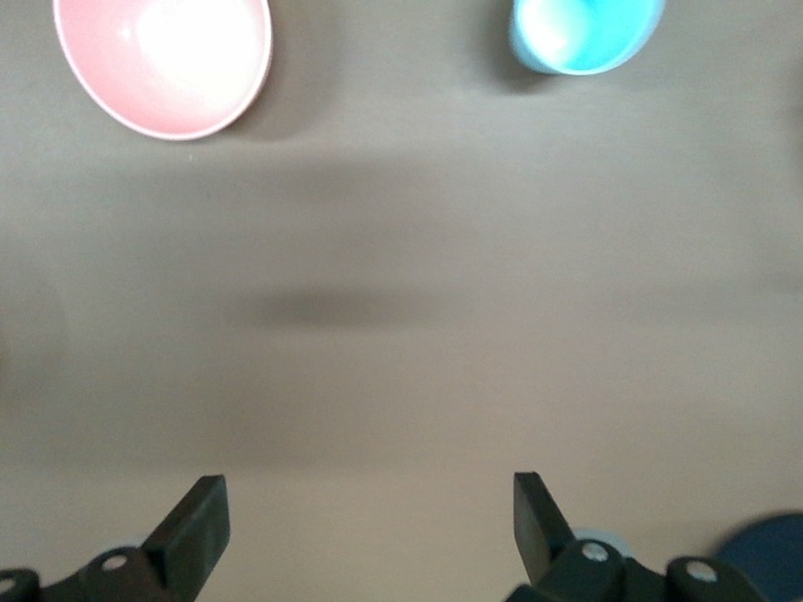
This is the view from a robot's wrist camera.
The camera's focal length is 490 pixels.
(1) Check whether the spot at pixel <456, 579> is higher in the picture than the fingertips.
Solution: no
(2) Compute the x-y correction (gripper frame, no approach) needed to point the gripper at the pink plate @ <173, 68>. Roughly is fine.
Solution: 16 cm to the left, then 21 cm up
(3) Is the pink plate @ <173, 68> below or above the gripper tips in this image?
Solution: above
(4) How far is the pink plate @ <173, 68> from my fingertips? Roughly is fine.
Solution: 34 cm
